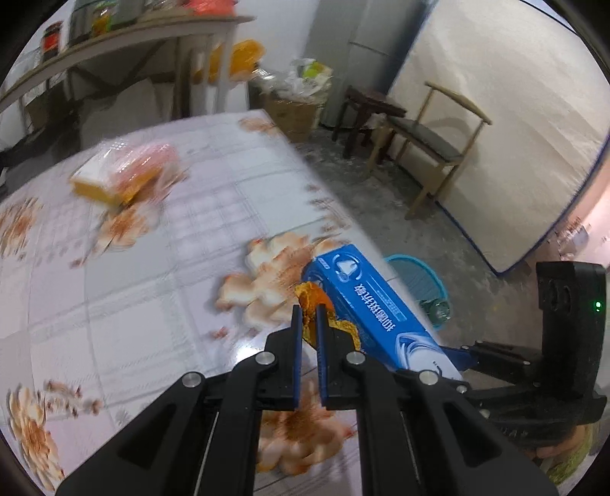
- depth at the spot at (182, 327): 0.168 metres
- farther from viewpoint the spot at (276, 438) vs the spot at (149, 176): the spot at (149, 176)
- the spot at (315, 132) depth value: 1.572 metres
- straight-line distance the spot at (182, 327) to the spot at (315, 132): 1.725 metres
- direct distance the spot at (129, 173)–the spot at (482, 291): 1.455 metres
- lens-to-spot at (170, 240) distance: 0.214 metres
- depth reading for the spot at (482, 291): 1.005 metres
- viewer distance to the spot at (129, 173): 0.206 metres
